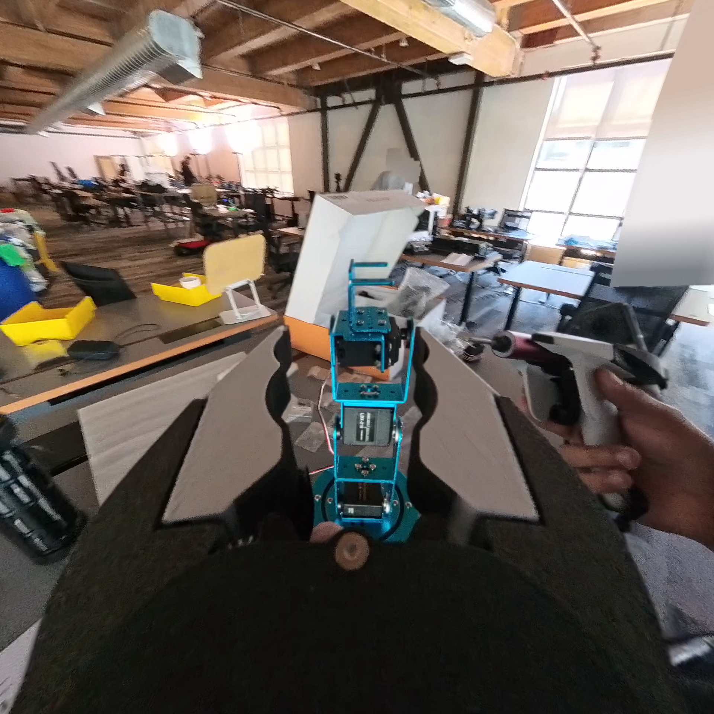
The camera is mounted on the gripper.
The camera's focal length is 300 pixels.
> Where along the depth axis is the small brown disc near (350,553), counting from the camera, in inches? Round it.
2 inches
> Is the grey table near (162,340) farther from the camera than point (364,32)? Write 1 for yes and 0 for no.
0
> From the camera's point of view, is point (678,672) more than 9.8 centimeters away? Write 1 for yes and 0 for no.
1
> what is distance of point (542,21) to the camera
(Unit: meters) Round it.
3.94 meters
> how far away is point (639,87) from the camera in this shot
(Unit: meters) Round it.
4.18 meters
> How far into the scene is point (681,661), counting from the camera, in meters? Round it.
0.22 meters
